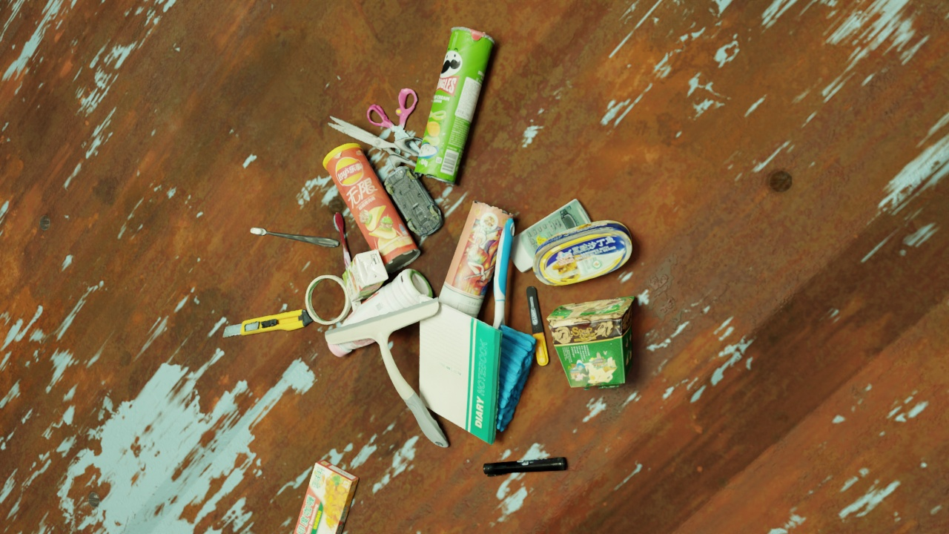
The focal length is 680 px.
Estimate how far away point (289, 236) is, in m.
1.200
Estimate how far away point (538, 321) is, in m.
1.042
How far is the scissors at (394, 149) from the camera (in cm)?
111.8
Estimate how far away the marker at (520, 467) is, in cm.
105.1
